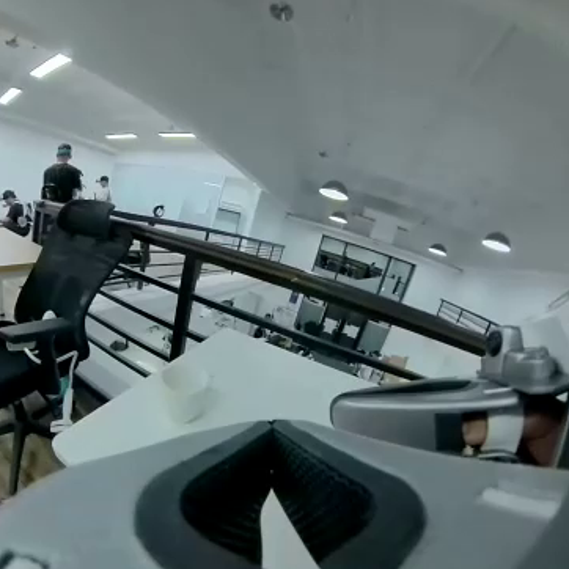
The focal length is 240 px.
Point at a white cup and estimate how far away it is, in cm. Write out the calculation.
Position in the image: (186, 384)
Opposite edges: (177, 422), (187, 364)
Apparent size = √((187 - 177)² + (422 - 364)²) = 59 px
True size ≈ 9.9 cm
Depth = focal length · true size / apparent size = 240 · 9.9 / 59 = 40.3 cm
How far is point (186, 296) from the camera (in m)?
0.977
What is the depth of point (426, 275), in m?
6.614
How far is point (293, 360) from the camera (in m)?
0.702
